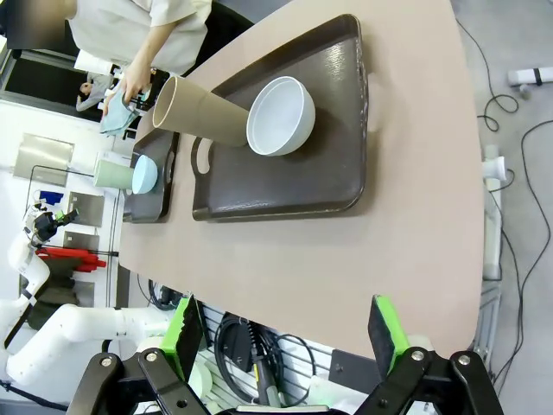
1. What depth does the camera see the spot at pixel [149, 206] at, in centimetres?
87 cm.
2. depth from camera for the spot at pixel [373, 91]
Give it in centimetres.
38 cm.
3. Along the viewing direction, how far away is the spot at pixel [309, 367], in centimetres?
59 cm.
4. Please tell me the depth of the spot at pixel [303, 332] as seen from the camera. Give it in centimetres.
43 cm.
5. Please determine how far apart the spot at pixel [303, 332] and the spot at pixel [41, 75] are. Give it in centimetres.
425 cm.
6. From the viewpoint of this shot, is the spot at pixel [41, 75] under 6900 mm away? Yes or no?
Yes.
